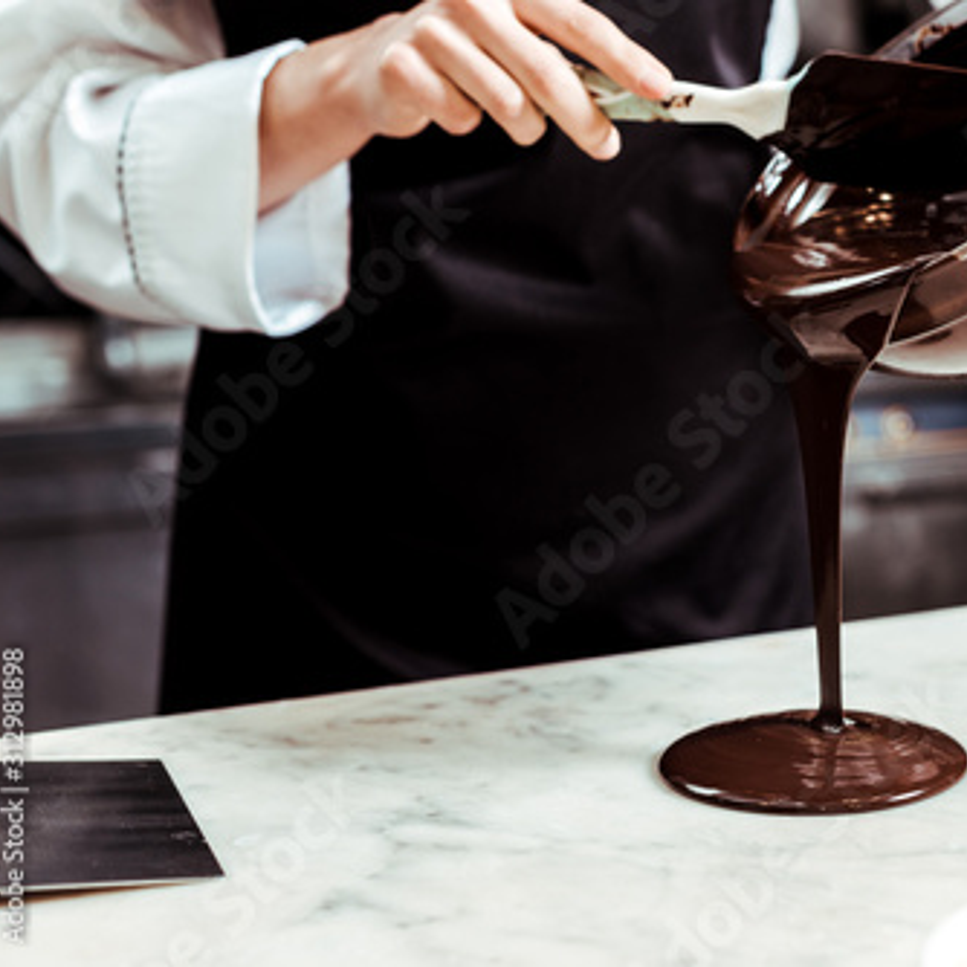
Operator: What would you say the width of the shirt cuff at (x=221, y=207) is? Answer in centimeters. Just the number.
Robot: 12.3
